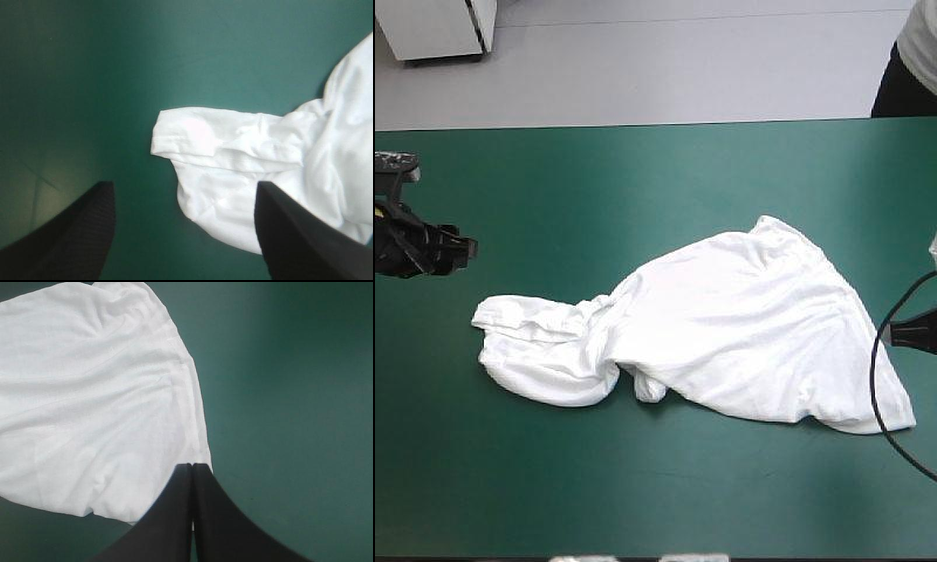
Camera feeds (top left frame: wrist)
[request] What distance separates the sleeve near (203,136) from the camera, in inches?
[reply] The depth is 13.0 inches.
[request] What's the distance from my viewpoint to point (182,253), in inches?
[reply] Approximately 12.5 inches.
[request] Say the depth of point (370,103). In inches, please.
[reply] 13.5 inches or so.
